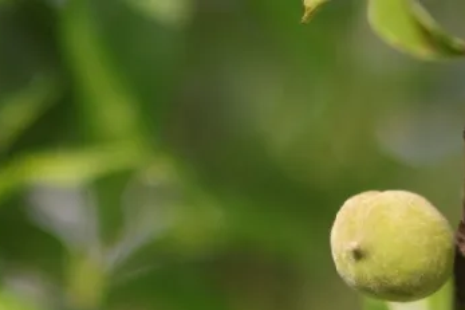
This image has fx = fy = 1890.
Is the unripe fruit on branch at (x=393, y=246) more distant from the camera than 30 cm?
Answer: Yes.
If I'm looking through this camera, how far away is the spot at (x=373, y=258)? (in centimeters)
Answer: 43.0 cm.
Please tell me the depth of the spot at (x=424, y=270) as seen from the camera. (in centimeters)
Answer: 43.0 cm.
